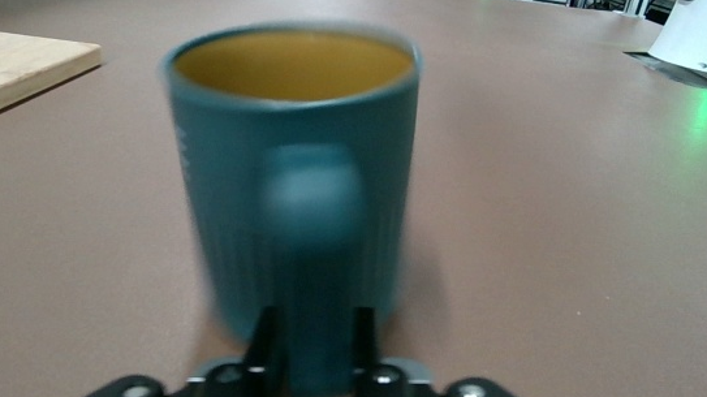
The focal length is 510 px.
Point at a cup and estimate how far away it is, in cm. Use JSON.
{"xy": [296, 113], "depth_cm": 12.7}
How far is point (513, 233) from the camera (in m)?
0.259
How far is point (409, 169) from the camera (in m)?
0.169
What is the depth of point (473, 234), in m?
0.255
